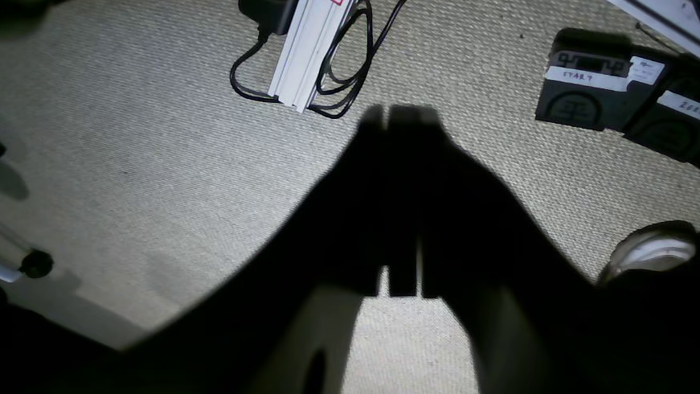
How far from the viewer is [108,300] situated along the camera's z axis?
1429 millimetres

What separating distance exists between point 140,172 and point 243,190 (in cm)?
23.6

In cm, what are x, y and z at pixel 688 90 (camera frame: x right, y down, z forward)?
(39.7, -12.4, 45.8)

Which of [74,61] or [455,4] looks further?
[74,61]

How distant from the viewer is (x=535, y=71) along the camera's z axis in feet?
1.800

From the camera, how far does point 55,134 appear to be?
0.981 m

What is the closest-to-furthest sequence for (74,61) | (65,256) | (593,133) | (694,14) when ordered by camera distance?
1. (694,14)
2. (593,133)
3. (74,61)
4. (65,256)

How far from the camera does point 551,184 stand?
65.5 centimetres

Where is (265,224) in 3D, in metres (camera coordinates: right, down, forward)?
(-0.169, 0.055, 0.954)

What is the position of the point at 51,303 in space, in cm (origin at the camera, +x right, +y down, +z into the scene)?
(-93.1, 33.1, 156.5)

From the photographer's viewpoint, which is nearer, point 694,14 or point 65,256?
point 694,14

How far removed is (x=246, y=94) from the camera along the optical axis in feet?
2.437

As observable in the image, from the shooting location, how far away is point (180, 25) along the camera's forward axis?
69.9 centimetres

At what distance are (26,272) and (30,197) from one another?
0.376 metres

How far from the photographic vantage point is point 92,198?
1.089m

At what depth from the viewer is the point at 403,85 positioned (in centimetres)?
63.1

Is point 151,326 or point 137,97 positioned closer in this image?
point 137,97

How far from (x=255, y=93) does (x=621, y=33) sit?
543 millimetres

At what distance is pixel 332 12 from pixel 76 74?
557mm

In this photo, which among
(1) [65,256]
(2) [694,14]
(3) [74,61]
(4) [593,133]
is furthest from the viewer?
(1) [65,256]

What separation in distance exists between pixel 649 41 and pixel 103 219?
1.173 meters

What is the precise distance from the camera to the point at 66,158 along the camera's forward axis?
1023mm

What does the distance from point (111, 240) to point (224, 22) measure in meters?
0.749
